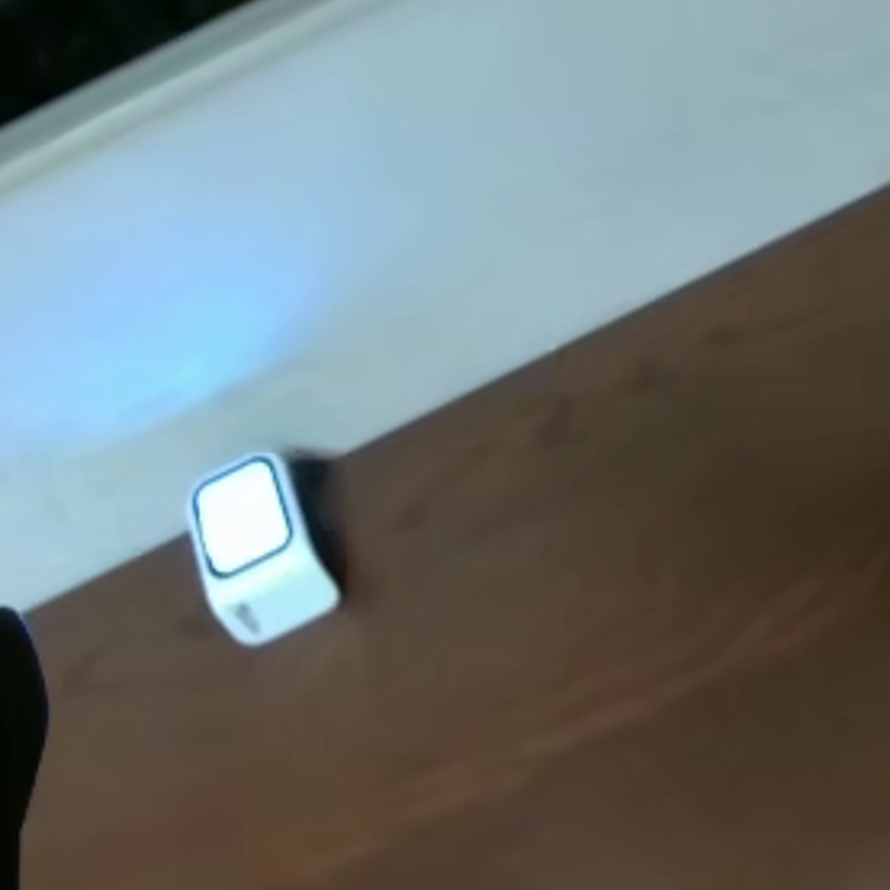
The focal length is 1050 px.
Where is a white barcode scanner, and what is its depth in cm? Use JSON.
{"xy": [271, 589], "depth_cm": 78.5}
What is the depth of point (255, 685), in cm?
80.6
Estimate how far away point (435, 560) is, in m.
0.829
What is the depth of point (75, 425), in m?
0.833
